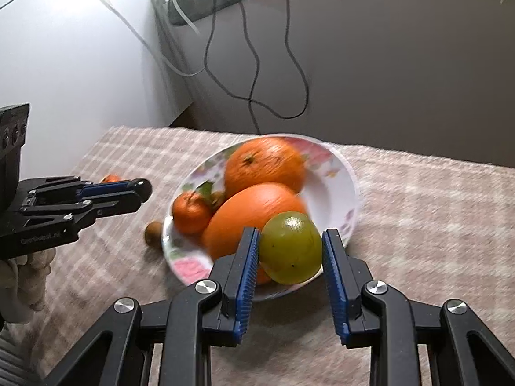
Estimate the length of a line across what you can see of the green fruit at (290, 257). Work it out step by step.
Real size: about 3.5 cm
Edge pixels: (290, 211), (290, 285)
Apparent size = 285 - 211 = 74 px
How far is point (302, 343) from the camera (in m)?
0.169
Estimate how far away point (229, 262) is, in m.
0.097
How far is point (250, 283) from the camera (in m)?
0.090
